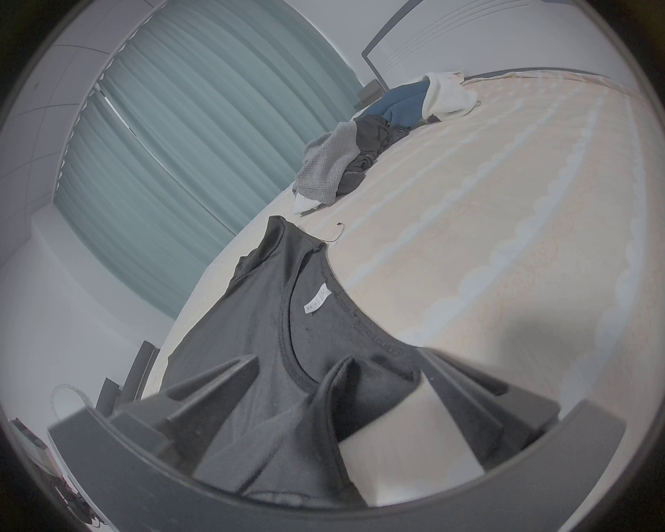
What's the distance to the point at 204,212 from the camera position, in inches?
53.5 in
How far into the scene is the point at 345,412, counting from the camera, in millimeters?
82 mm
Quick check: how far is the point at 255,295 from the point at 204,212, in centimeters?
159.8 cm
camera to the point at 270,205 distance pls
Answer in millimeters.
1018 mm
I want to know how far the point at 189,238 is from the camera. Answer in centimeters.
144.6 cm
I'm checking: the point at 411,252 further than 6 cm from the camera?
yes
